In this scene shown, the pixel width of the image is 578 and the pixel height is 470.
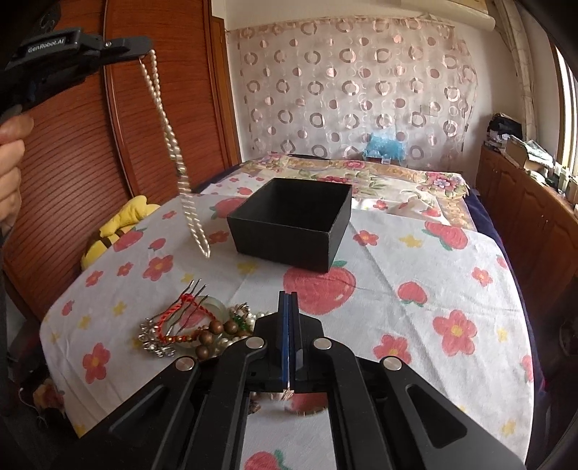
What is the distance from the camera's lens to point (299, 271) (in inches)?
10.13

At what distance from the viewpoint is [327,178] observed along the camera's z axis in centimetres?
120.5

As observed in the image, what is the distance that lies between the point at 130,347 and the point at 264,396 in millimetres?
160

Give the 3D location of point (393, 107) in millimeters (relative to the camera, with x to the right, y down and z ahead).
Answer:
(924, -1202, 1527)

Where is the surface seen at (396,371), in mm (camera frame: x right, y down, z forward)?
(36, 43, 59)

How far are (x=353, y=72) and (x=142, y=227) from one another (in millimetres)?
2000

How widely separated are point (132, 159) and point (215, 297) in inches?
35.15

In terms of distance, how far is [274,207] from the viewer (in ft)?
1.163

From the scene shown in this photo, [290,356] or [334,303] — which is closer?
[290,356]

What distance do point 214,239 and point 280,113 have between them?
2.043 m

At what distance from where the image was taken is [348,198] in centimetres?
27.6

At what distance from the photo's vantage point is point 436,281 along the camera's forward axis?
8.48 inches

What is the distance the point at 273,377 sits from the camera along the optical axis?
6.6 cm

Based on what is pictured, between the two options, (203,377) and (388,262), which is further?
(388,262)

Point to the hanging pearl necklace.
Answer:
(169, 133)

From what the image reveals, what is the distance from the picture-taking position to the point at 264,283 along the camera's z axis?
0.813ft

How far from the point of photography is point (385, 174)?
117.3 cm

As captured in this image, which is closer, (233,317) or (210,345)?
(210,345)
